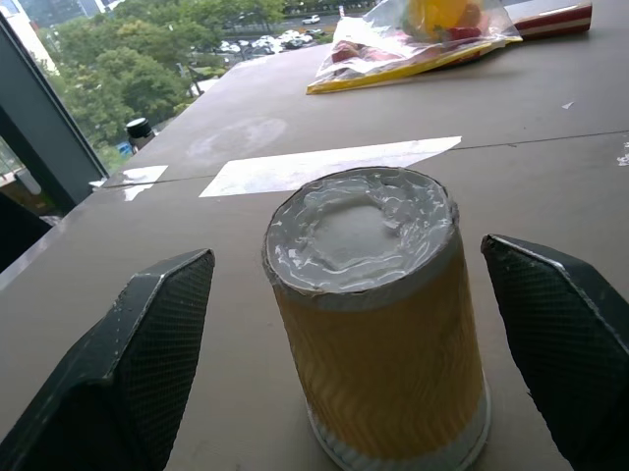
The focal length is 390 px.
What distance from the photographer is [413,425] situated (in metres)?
0.103

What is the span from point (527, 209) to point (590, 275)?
0.158 meters

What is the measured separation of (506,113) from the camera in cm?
31.0

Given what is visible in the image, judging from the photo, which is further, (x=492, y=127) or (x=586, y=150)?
(x=492, y=127)

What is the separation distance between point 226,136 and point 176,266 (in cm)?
41.5

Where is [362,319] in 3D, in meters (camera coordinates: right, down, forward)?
(0.010, 0.019, 0.086)

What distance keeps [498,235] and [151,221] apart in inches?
12.19

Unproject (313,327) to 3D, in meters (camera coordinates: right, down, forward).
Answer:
(-0.001, 0.022, 0.094)

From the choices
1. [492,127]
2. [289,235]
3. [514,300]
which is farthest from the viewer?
[492,127]

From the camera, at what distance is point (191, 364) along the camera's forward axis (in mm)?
82

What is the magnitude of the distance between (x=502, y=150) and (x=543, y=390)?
22.8 centimetres

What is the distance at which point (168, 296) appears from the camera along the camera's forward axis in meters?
0.073

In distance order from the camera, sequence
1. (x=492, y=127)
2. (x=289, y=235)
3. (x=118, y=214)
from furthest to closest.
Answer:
(x=118, y=214)
(x=492, y=127)
(x=289, y=235)

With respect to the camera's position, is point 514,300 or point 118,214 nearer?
point 514,300

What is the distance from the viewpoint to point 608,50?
0.360 m

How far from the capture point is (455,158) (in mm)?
276

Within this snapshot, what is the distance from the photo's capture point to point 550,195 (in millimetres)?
214

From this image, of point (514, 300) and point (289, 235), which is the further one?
point (289, 235)

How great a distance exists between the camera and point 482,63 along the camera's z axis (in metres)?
0.427

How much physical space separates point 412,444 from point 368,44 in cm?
49.5

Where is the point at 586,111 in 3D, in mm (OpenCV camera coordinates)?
(196, -90, 277)

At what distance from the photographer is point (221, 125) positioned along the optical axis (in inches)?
20.14

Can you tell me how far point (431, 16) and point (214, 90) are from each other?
412 millimetres
